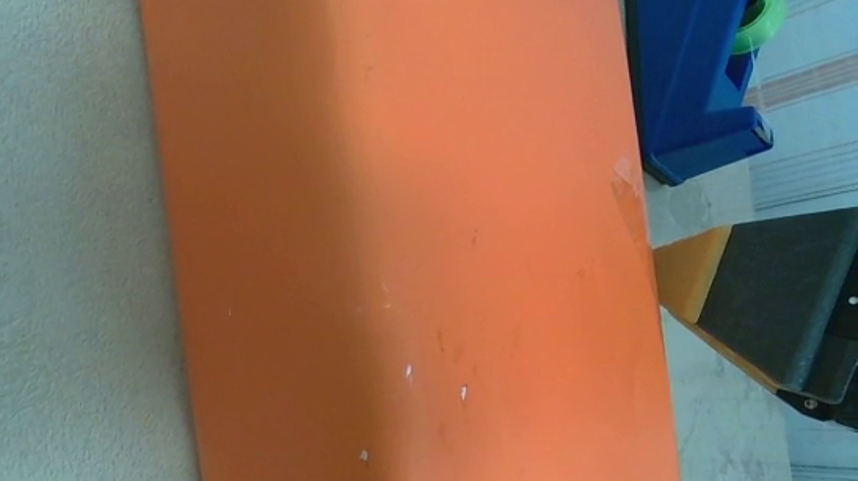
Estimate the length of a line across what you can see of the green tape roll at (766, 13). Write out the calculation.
Actual size ≈ 2.4 cm
Edges: (745, 13), (783, 21)
Apparent size = sqrt((783 - 745)^2 + (21 - 13)^2) = 39 px
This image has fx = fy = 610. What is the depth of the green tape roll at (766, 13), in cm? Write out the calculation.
Distance from the camera = focal length * actual size / apparent size = 610 * 2.4 / 39 = 37.5 cm
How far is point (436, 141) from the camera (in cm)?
13.3
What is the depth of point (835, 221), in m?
0.188
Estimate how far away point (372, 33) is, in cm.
12.2
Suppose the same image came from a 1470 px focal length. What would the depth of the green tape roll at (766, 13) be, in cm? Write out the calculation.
Distance from the camera = focal length * actual size / apparent size = 1470 * 2.4 / 39 = 90.5 cm
